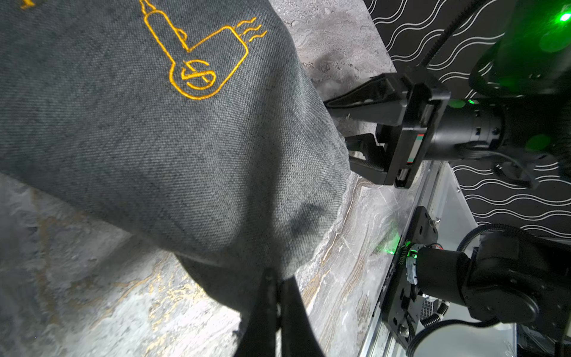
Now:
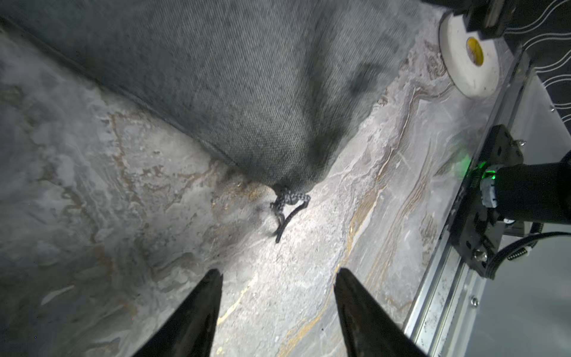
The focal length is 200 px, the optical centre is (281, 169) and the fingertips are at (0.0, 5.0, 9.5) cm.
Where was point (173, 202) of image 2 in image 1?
[103, 317]
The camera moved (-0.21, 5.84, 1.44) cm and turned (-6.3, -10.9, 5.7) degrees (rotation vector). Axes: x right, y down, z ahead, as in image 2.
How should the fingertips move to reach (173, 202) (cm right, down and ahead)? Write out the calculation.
Same point in image 1: (103, 317)
Lens distortion: small
Without the rotation = (103, 317) rotated by (6.3, 10.9, -5.7) degrees = (182, 282)
Shift in y = 282 − 202 = 80 px
Pixels from centre = 282 − 169 = 113 px
Depth = (focal length × move down − pixels from centre × move ahead) / shift = (200 × 5.84 − 113 × 1.44) / 80 = (1168 − 162.72) / 80 = 1005.28 / 80 = 12.6 cm
Right of the camera = (x − centre x) × depth / focal length = (173 − 281) × 12.6 / 200 = -6.8 cm
Down from the camera = (y − centre y) × depth / focal length = (202 − 169) × 12.6 / 200 = 2.1 cm
From the fingertips = (right, down, depth) − fingertips = (-6.8, 2.1, 12.6) − (0.0, 5.0, 9.5) = (-6.8, -2.9, 3.1) cm
Is that point where the fingertips would close? no
